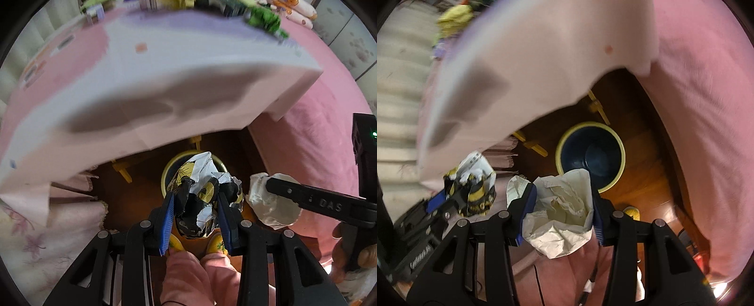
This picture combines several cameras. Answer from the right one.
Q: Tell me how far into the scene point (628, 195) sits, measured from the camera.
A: 62.4 cm from the camera.
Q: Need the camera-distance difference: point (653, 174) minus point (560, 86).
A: It's 41.4 cm farther away.
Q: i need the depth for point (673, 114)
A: The depth is 20.3 cm.
